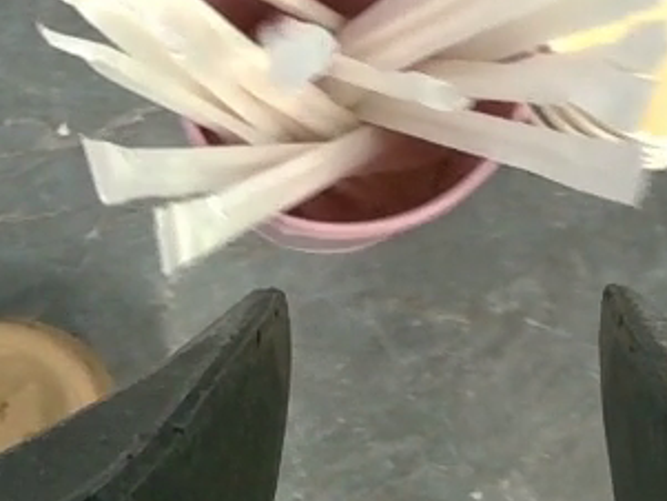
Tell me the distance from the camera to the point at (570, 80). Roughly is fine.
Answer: 9in
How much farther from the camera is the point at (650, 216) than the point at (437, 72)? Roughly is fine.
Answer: 6in
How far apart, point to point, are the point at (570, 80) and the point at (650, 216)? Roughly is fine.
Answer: 8in
